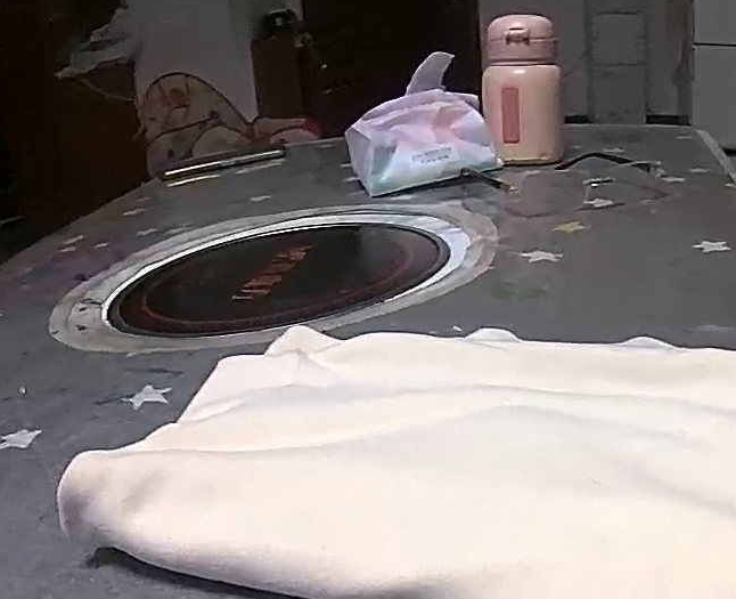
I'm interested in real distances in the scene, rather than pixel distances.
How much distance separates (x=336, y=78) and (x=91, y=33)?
152.4cm

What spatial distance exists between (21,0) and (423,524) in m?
4.050

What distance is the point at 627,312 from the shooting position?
1.419 ft

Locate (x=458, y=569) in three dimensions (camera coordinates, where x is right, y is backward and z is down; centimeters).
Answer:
(2.3, -21.6, 7.1)

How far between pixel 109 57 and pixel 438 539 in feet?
14.396

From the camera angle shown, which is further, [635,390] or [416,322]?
[416,322]

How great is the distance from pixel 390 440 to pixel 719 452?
108 millimetres

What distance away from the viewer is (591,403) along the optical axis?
29.0cm

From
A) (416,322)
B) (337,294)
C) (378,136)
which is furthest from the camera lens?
(378,136)

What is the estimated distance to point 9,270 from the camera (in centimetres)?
75.9

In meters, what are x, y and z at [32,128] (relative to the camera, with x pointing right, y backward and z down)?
(-1.609, -3.789, -0.871)

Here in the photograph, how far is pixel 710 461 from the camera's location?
0.239m

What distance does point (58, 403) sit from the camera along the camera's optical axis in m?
0.421

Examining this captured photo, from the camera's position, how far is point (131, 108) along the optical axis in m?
4.312

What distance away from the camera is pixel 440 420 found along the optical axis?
29.5 centimetres

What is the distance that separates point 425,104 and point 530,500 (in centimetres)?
59.4

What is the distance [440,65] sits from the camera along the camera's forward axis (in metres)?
0.979

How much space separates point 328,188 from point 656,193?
12.40 inches

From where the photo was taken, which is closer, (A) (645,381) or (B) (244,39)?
(A) (645,381)

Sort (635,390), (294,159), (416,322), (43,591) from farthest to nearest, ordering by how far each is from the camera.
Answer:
1. (294,159)
2. (416,322)
3. (635,390)
4. (43,591)

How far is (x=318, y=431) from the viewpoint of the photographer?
0.296 metres

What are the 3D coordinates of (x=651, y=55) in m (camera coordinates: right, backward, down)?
(1.534, -4.534, -1.453)

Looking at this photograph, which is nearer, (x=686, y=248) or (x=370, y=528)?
(x=370, y=528)
